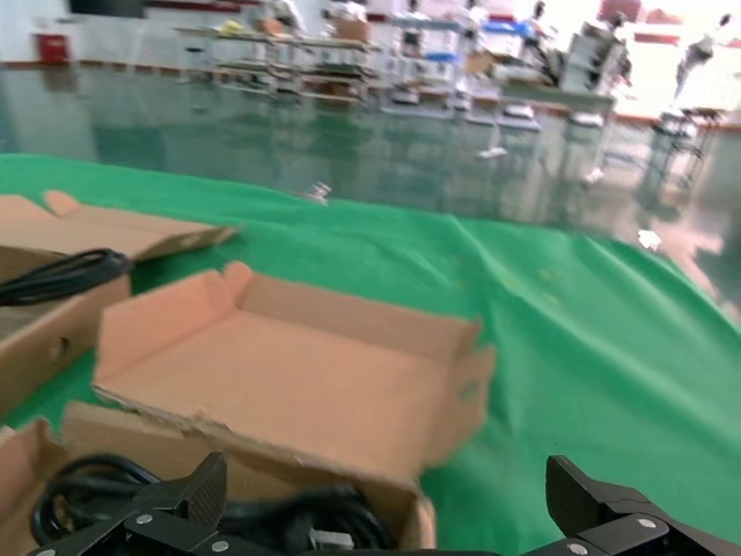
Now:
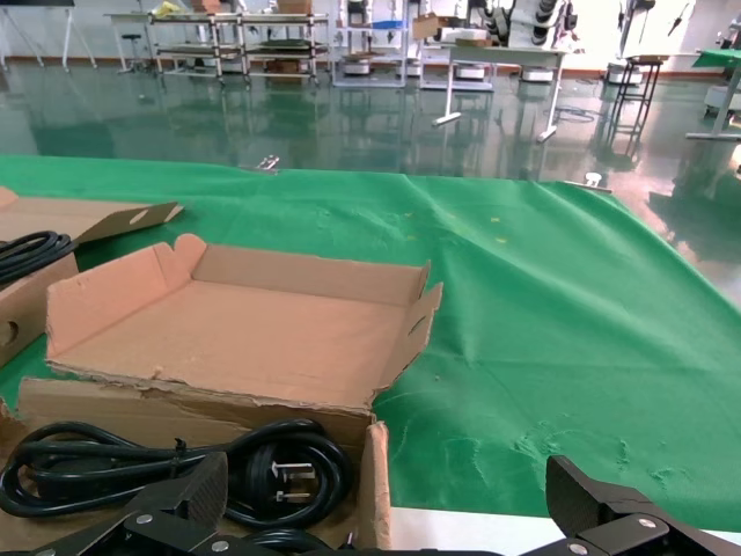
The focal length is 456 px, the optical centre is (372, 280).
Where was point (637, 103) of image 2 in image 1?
[689, 155]
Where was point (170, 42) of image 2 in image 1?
[229, 57]
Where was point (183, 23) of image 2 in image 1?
[244, 41]
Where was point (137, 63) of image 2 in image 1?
[196, 74]
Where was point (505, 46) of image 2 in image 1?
[557, 88]
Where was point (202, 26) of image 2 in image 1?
[261, 45]
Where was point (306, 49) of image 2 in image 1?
[357, 74]
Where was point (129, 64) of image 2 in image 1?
[188, 75]
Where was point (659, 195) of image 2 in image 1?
[707, 252]
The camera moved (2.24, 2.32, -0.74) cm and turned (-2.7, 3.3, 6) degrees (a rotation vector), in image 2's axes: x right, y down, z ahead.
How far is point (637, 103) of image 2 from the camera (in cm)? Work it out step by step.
Match in image 1: (689, 155)
Lens distortion: small
Corrected for the turn = (689, 155) rotated by (2.7, -3.3, -6) degrees = (641, 106)
Disparity in x = 641 - 637 = 4 px, too small to triangulate
Depth ≈ 415.8 cm
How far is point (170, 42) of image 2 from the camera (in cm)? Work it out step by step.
Match in image 1: (229, 57)
Lens distortion: small
Corrected for the turn = (229, 57) rotated by (2.7, -3.3, -6) degrees = (171, 43)
Disparity in x = 171 - 170 = 1 px, too small to triangulate
Depth ≈ 509.3 cm
